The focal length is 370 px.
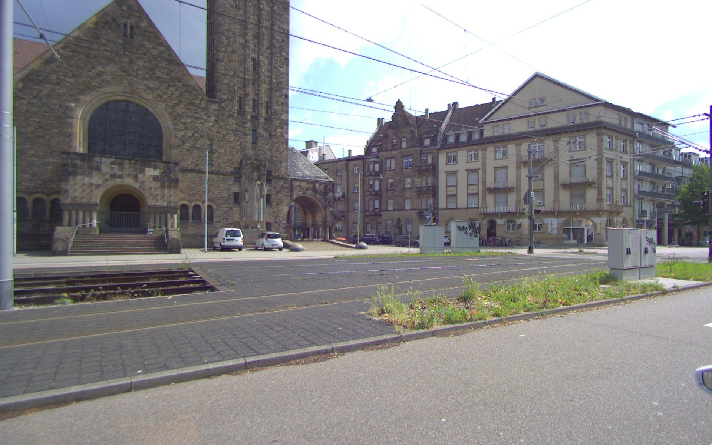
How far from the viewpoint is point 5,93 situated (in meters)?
6.27

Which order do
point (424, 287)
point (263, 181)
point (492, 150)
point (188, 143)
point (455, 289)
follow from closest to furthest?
1. point (455, 289)
2. point (424, 287)
3. point (188, 143)
4. point (263, 181)
5. point (492, 150)

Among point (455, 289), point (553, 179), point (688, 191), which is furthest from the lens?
point (688, 191)

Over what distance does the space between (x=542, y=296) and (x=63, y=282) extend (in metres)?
12.0

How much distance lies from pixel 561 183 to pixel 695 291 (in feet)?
156

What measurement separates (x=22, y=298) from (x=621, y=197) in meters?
63.4

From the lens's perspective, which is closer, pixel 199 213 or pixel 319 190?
pixel 199 213

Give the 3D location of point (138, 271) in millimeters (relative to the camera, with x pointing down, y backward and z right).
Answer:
(1497, -12226, -7386)

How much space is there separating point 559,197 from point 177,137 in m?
48.3

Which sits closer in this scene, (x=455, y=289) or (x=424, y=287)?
(x=455, y=289)

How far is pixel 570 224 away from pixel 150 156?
183 ft

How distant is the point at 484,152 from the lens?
57214 mm

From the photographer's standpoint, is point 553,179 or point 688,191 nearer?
point 553,179

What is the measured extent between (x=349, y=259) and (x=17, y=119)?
28.2m

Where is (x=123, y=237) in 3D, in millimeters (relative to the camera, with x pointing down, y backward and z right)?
(842, -26307, -16955)

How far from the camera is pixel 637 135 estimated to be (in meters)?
54.0

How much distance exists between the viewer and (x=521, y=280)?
887 centimetres

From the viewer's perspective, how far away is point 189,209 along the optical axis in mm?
32848

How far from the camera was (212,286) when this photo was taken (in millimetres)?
8561

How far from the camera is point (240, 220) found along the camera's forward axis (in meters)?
35.1

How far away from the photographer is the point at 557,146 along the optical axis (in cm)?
5153

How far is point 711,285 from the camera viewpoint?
9633 millimetres

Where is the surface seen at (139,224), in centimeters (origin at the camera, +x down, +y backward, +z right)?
(-6, -3018, -1810)
